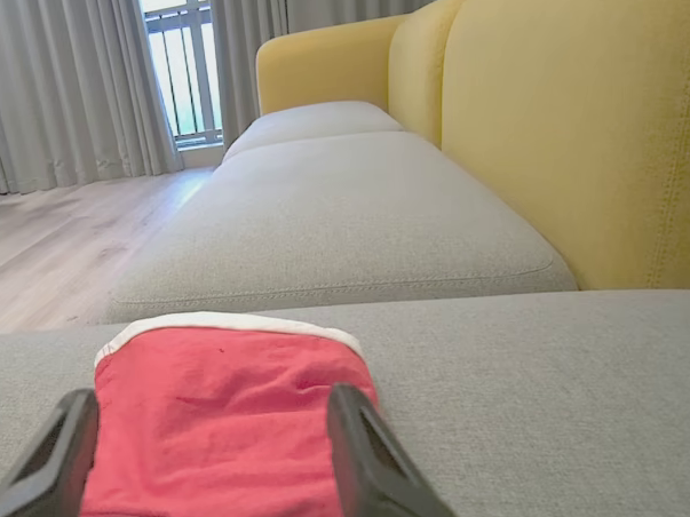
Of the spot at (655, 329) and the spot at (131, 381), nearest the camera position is the spot at (131, 381).
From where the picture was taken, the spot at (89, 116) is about one hundred forty-five inches away.
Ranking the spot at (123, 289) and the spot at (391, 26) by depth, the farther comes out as the spot at (391, 26).
